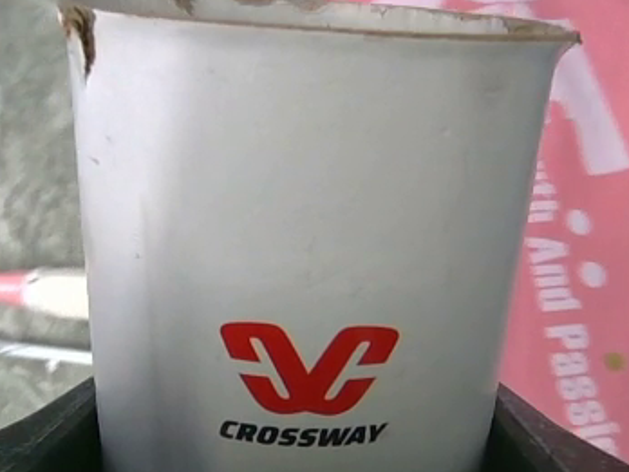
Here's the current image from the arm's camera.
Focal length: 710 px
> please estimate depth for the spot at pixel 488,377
100mm.
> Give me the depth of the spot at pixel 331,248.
78mm.
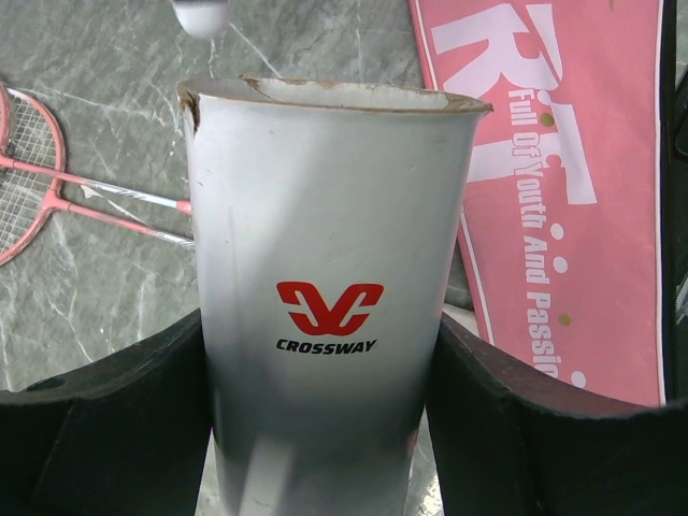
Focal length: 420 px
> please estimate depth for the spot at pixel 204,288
94mm.
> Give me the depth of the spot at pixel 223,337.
93mm.
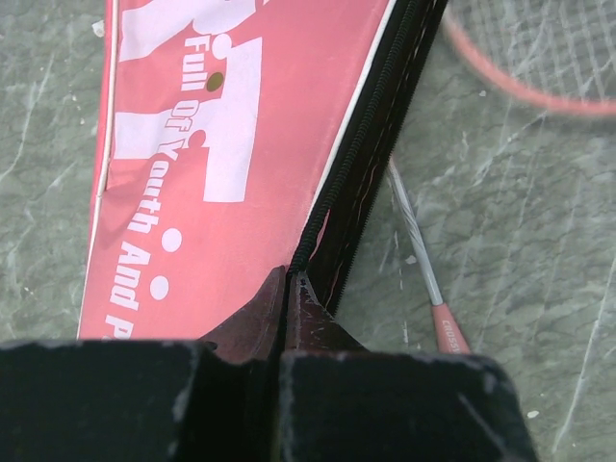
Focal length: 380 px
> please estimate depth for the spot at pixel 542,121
252mm.
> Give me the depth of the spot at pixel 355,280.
257mm.
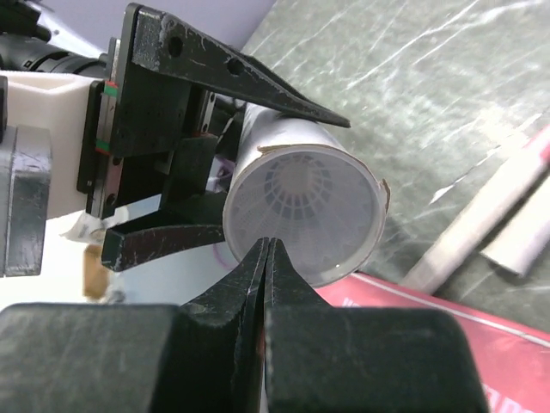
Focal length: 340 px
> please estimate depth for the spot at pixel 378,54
413mm.
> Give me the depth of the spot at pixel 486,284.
269mm.
